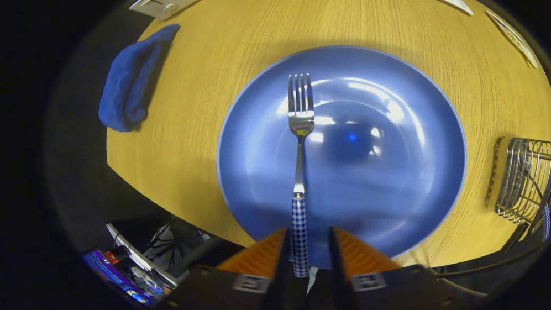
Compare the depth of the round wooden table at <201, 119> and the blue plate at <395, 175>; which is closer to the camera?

blue plate

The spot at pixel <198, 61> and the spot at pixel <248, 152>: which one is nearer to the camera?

spot at pixel <248, 152>

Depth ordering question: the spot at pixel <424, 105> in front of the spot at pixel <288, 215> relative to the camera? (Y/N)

Y

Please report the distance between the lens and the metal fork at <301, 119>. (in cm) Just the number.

14.5

